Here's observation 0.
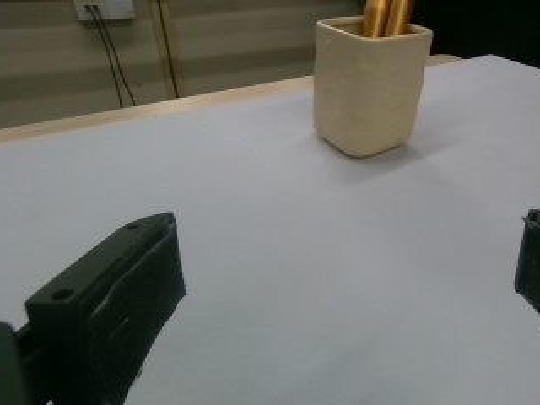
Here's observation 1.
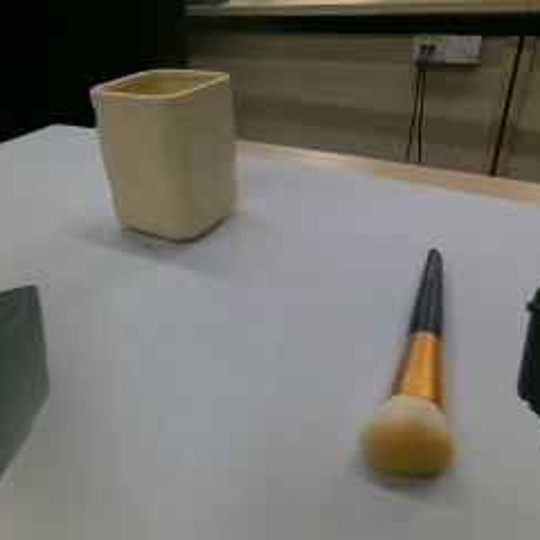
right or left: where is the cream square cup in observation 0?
right
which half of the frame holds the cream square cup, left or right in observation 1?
left
